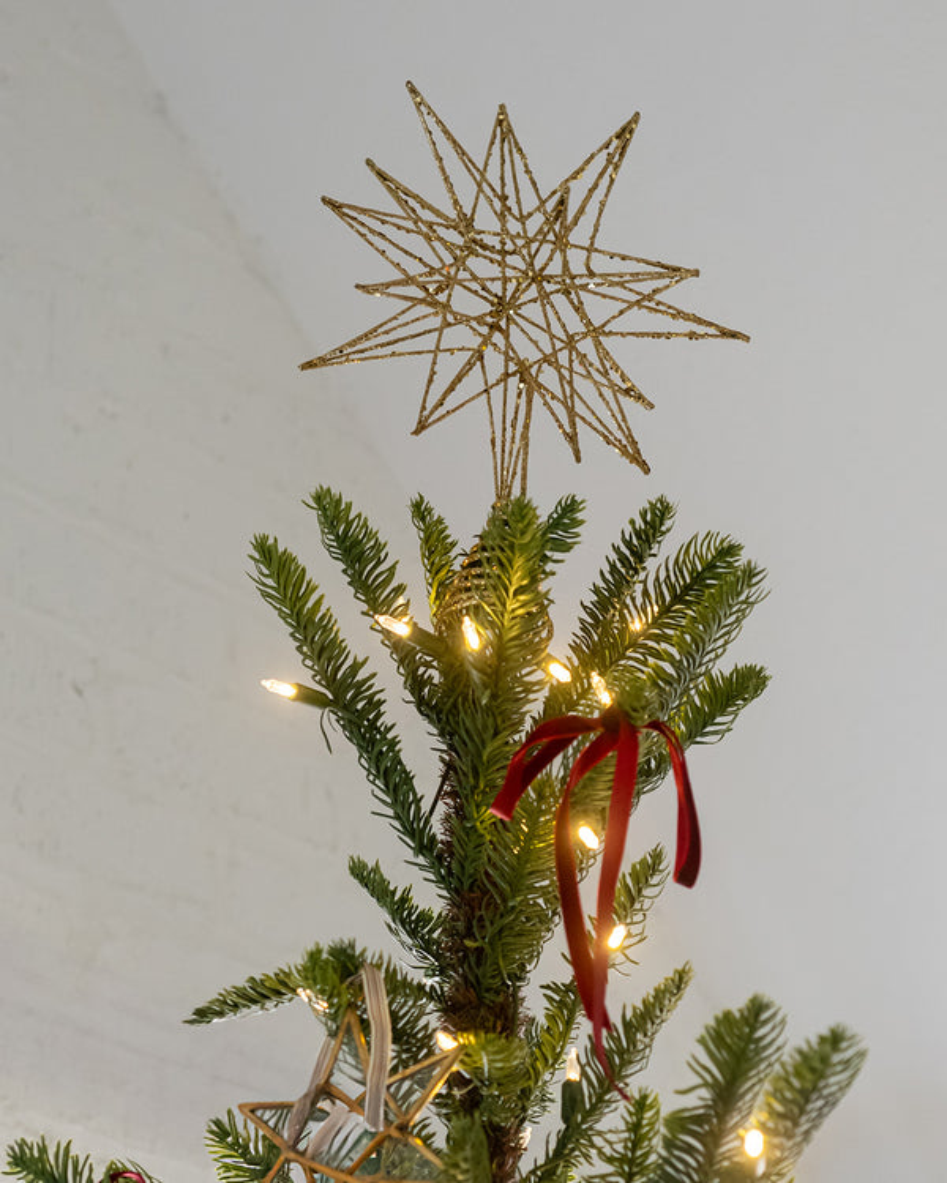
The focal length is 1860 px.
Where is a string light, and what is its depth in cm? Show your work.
Pixel: (297, 693)
Opposite edges: (261, 682), (330, 704)
Size in the image = √((330 - 261)² + (704 - 682)²) = 72 px
True size ≈ 3.8 cm
Depth = focal length × true size / size in the image = 1860 × 3.8 / 72 = 98.2 cm
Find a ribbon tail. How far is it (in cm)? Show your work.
Pixel: (610, 885)
Opposite edges: (613, 1087), (625, 721)
Size in the image = √((625 - 613)² + (1087 - 721)²) = 366 px
True size ≈ 16.3 cm
Depth = focal length × true size / size in the image = 1860 × 16.3 / 366 = 82.8 cm
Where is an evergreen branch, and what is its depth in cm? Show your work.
Pixel: (346, 696)
Opposite edges: (261, 535), (441, 879)
Size in the image = √((441 - 261)² + (879 - 535)²) = 388 px
True size ≈ 20.4 cm
Depth = focal length × true size / size in the image = 1860 × 20.4 / 388 = 97.8 cm
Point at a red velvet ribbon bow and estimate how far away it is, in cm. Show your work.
Pixel: (614, 833)
Opposite edges: (598, 716), (614, 1085)
Size in the image = √((614 - 598)² + (1085 - 716)²) = 369 px
True size ≈ 16.8 cm
Depth = focal length × true size / size in the image = 1860 × 16.8 / 369 = 84.7 cm
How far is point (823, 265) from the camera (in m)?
1.429
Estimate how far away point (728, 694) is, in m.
0.984
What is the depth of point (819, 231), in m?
1.417
